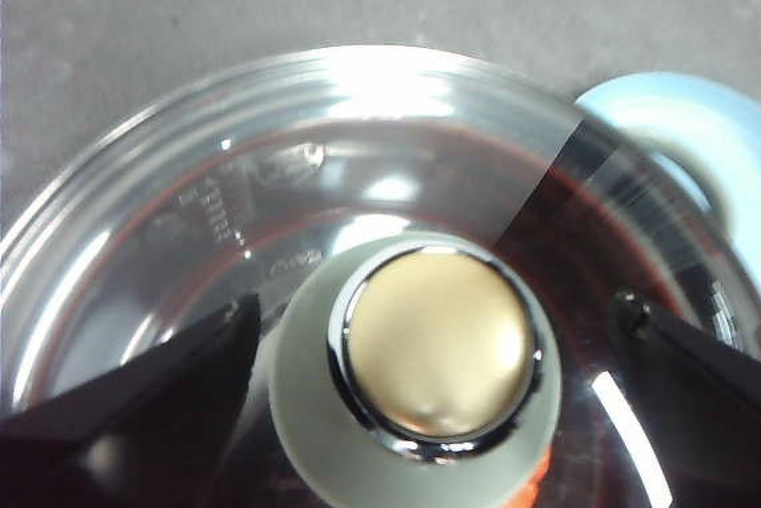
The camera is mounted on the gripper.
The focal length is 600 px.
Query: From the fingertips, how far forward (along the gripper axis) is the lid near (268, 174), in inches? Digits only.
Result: 3.8
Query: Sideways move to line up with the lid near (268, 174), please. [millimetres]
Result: 62 to the left
